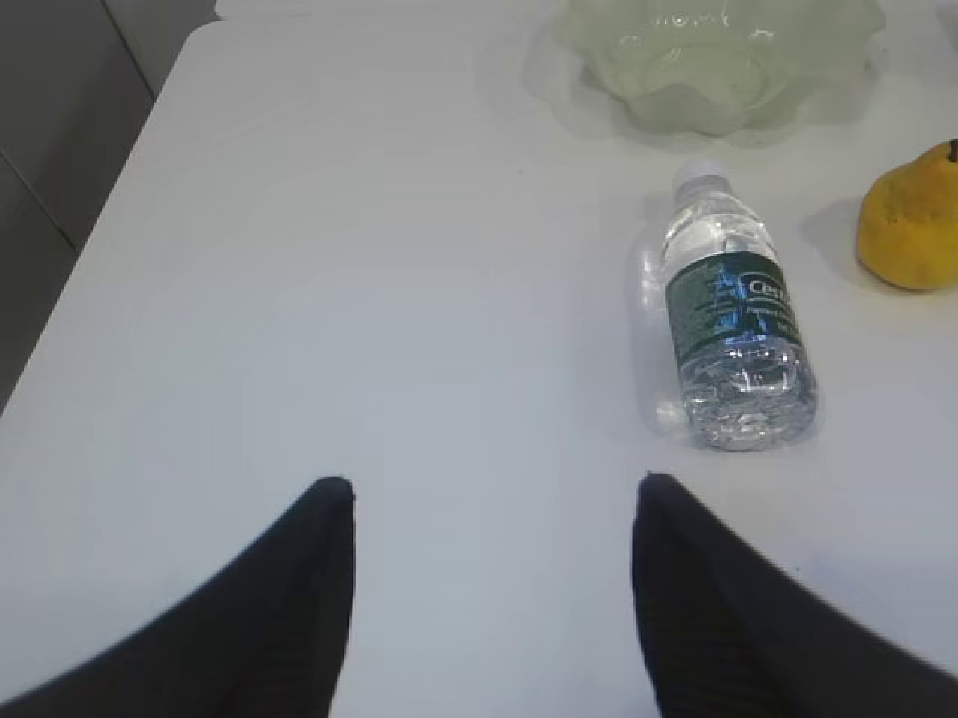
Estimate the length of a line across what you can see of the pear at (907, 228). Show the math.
Actual size ≈ 6.7 cm
Edge pixels: (907, 163), (907, 289)
Apparent size = 289 - 163 = 126 px
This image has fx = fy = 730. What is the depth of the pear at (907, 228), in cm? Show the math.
Distance = focal length · actual size / apparent size = 730 · 6.7 / 126 = 38.8 cm
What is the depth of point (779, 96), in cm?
52.1
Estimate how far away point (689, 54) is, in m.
0.570
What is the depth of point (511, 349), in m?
0.413
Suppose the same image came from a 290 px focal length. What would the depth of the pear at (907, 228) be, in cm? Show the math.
Distance = focal length · actual size / apparent size = 290 · 6.7 / 126 = 15.4 cm
